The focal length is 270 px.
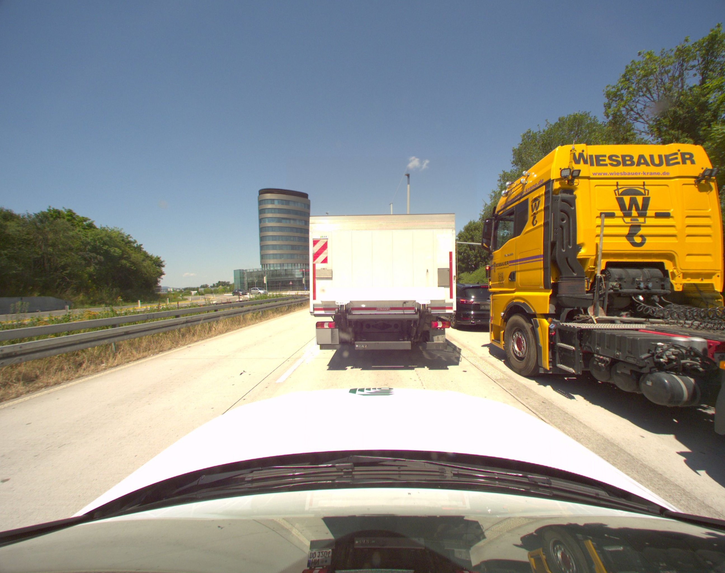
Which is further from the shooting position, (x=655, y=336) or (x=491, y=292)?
(x=491, y=292)

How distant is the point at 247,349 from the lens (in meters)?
6.85

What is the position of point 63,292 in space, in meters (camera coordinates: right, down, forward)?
(-26.65, 0.69, 23.80)

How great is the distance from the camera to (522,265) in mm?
4607

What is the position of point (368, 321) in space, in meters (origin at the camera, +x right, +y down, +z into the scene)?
(0.01, 0.69, 5.23)

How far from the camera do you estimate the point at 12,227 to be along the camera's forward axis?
2044 centimetres

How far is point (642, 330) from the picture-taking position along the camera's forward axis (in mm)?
3298

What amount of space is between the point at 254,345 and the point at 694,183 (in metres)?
8.90

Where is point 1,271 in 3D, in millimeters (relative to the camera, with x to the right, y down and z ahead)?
(-24911, -887, 18443)

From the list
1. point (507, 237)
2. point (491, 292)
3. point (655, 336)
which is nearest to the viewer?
point (655, 336)

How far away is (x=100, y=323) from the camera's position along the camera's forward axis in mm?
5946

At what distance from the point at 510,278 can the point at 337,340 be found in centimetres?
336

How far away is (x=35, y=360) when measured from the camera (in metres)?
4.79

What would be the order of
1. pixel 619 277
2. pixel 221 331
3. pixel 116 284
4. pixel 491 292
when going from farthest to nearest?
pixel 116 284, pixel 221 331, pixel 491 292, pixel 619 277

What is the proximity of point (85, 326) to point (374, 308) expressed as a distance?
6015mm

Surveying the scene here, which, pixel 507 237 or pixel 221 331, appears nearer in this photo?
pixel 507 237

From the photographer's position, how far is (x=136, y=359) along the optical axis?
5960 mm

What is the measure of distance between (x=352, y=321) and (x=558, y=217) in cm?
481

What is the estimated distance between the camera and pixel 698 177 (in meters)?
3.94

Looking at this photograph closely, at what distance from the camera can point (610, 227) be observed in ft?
13.0

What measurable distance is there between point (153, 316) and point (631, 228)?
10.3m

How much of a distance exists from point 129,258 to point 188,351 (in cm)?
3778

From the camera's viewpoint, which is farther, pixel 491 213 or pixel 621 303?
pixel 491 213
